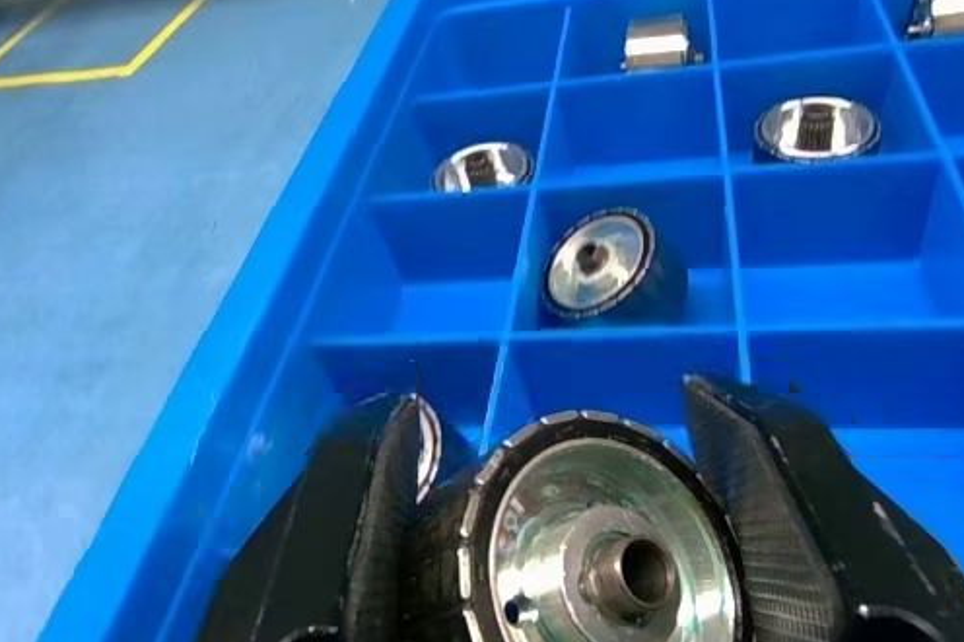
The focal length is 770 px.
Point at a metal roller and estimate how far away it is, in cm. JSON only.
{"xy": [576, 621], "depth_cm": 7.9}
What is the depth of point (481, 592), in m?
0.079
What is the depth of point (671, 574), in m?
0.084
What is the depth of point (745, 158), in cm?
24.4
